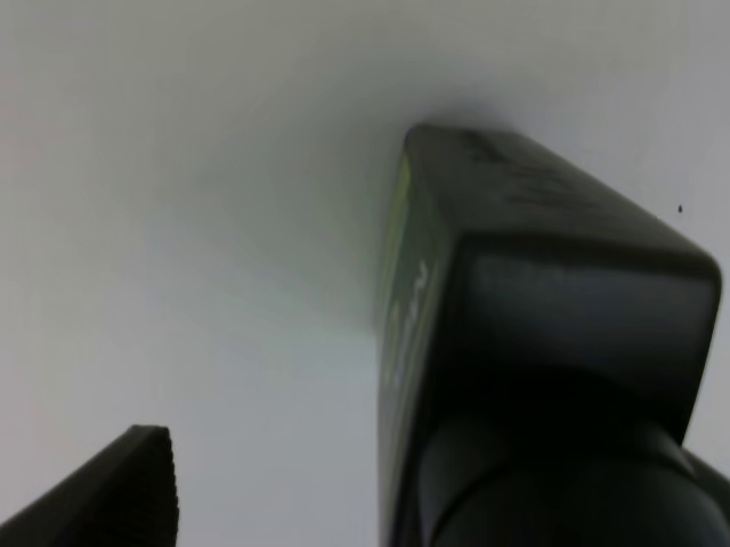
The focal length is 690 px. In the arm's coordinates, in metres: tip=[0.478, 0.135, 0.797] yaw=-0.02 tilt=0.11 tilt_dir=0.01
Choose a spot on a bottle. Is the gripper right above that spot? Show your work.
Bottle: at (548, 319)
Spot straight below the gripper: (352, 284)
Gap right in the image: about 0.017 m
Gap up in the image: about 0.036 m, after correcting for the viewing angle (in raw pixels, the point is below the landing spot)
Image right, in the arm's axes = (cos(yaw), sin(yaw)) = (cos(-0.02), sin(-0.02)) = (1.000, -0.020)
Image up, in the arm's axes = (-sin(yaw), cos(yaw)) = (0.020, 1.000)
Move = gap right * image right + gap up * image up = 0.017 * (1.000, -0.020) + 0.036 * (0.020, 1.000) = (0.018, 0.036) m
Goal = tip + move = (0.478, 0.135) + (0.018, 0.036) = (0.496, 0.171) m
Length of the move = sqrt(0.018^2 + 0.036^2) = 0.040 m
Lined up (within 0.02 m)? 0.040 >= 0.02, so no
